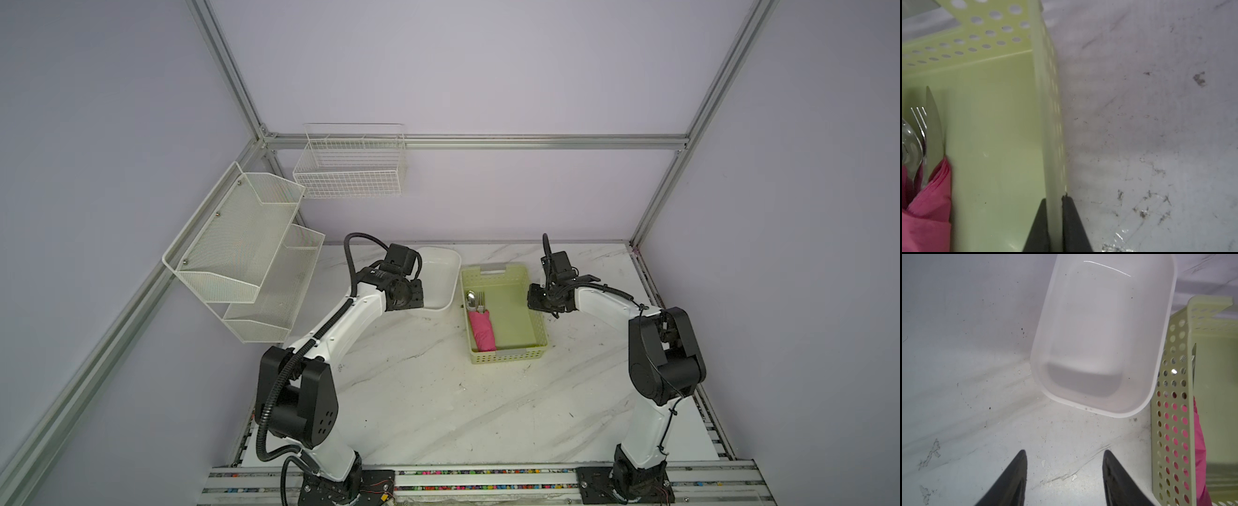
Please say distance from gripper finger tip until the green basket near (988, 121).
A) 5 cm
B) 11 cm
B
